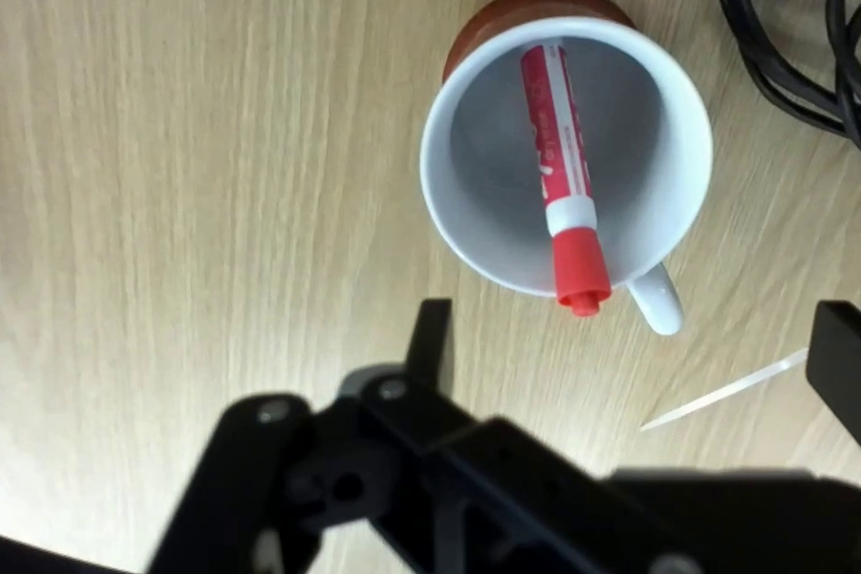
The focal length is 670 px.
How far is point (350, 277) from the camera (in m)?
0.34
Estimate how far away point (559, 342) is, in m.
0.35
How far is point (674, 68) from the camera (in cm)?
19.5
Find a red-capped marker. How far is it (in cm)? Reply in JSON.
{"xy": [569, 209], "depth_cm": 22.4}
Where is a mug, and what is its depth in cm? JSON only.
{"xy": [642, 116], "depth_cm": 26.4}
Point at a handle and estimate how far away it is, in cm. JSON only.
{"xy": [658, 302], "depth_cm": 23.8}
